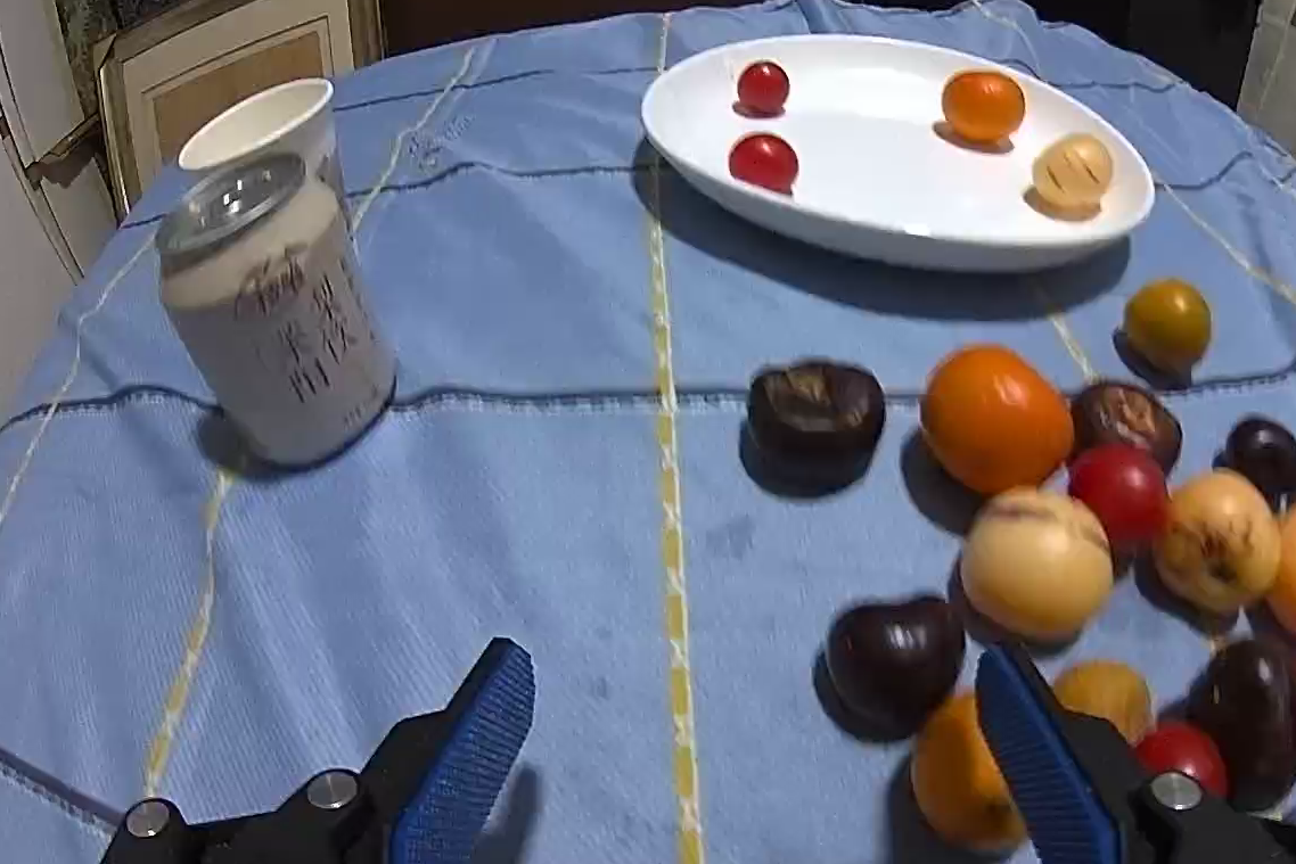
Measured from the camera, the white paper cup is 8.4 inches away.
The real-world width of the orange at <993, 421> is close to 1.7 inches.
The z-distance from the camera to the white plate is 12.1 inches.
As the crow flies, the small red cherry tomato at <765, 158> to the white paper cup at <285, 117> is 8.2 inches.
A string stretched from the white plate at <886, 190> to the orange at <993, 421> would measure 7.0 inches.
